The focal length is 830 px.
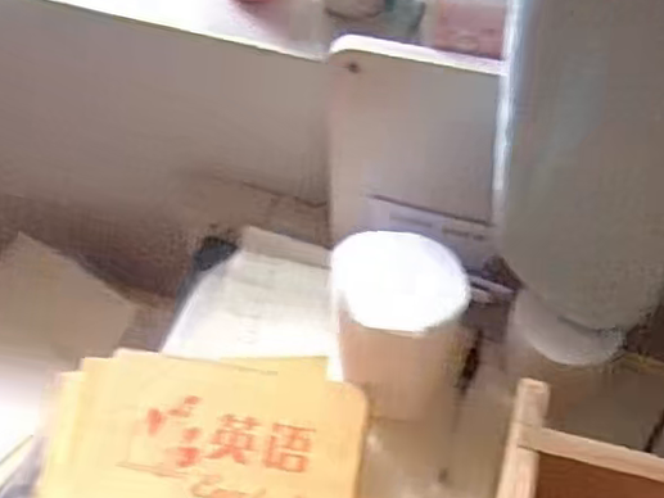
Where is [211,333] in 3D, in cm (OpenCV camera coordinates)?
(-9.5, 6.7, 66.5)

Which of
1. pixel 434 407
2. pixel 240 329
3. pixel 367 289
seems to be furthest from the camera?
pixel 240 329

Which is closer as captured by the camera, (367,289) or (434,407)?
(367,289)

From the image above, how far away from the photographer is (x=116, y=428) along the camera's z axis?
571 millimetres

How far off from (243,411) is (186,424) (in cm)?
3.9

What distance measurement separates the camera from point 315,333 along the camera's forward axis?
0.669 metres

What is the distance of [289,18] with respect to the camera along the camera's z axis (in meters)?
0.696

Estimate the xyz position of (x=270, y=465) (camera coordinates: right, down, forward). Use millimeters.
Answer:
(-41, 144, 560)

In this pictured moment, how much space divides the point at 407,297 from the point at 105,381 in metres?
0.219

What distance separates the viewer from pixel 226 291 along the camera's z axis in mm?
676

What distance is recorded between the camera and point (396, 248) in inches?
21.77

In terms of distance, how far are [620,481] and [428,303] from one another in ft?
0.553

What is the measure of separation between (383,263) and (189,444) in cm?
17.9

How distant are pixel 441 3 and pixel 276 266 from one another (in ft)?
0.820

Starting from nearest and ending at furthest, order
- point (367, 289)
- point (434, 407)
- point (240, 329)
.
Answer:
point (367, 289), point (434, 407), point (240, 329)

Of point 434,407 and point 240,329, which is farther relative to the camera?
point 240,329

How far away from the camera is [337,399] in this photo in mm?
571

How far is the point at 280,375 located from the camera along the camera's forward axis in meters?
0.577

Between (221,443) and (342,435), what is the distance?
0.268ft

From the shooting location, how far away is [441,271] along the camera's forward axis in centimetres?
54.6

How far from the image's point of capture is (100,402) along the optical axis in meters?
0.579

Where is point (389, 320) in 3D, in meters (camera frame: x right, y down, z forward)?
(0.037, 0.046, 0.534)
